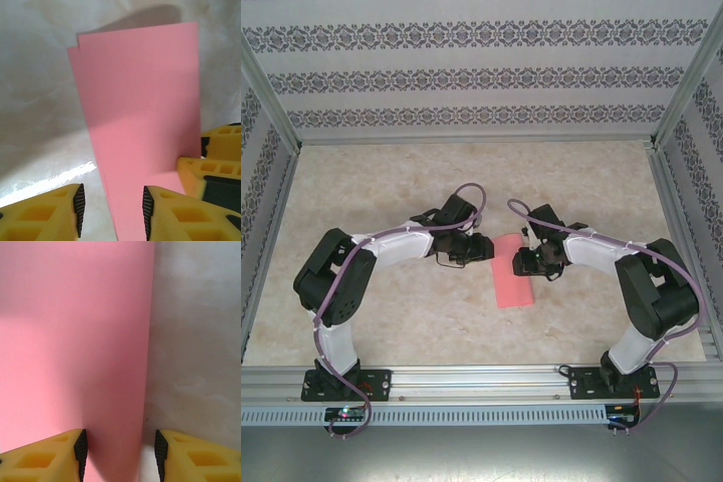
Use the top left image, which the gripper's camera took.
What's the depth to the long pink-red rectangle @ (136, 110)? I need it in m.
0.143
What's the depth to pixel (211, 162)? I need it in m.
0.144
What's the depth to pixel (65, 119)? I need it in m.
0.113
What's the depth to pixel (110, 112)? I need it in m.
0.131
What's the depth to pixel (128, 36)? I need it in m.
0.128
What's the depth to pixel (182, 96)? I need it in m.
0.157
